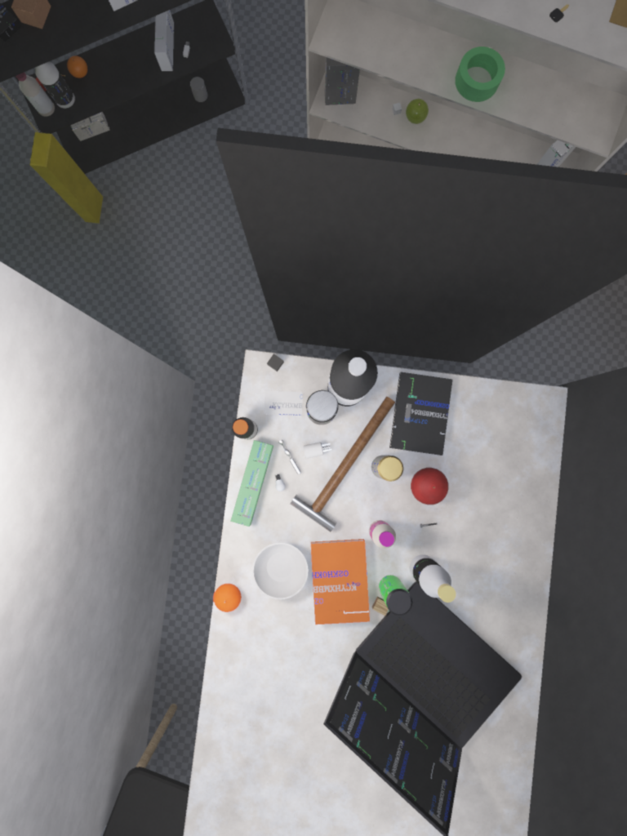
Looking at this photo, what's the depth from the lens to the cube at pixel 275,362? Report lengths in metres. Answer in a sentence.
In camera coordinates, the cube at pixel 275,362 has a depth of 1.25 metres.

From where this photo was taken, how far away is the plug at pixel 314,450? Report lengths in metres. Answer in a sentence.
From the viewpoint of this photo, the plug at pixel 314,450 is 1.24 metres away.

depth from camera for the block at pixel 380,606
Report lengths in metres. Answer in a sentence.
The block at pixel 380,606 appears at a camera distance of 1.22 metres.

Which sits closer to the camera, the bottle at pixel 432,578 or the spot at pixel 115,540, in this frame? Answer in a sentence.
Of the spot at pixel 115,540 and the bottle at pixel 432,578, the one nearer the lens is the bottle at pixel 432,578.

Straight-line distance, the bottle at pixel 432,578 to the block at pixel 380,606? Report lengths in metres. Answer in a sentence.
The distance from the bottle at pixel 432,578 to the block at pixel 380,606 is 0.19 metres.

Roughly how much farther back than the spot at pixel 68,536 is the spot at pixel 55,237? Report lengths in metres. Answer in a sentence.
The spot at pixel 55,237 sits deeper in the scene than the spot at pixel 68,536, by 1.06 metres.

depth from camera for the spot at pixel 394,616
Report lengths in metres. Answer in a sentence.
Looking through the camera, the spot at pixel 394,616 is about 1.23 metres away.

